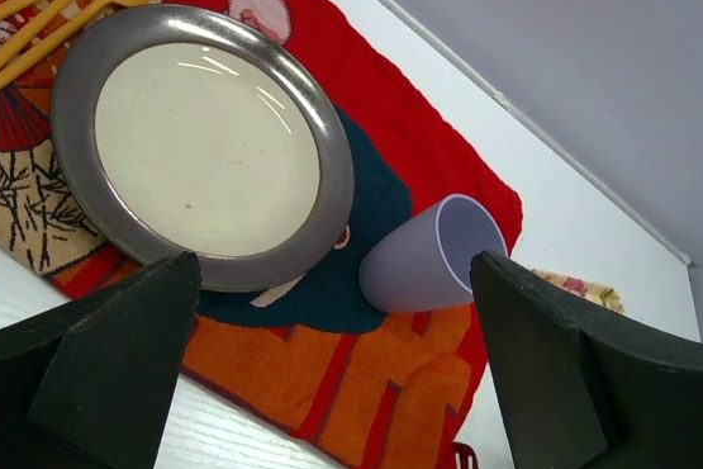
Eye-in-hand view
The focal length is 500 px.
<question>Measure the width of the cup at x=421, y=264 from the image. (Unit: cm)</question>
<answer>about 7.0 centimetres</answer>
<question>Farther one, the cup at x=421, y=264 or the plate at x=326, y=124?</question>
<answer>the plate</answer>
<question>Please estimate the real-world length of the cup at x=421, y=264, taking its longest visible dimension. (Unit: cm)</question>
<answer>about 11.7 centimetres</answer>
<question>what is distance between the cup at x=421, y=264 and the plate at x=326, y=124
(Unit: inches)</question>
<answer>about 5.9 inches</answer>
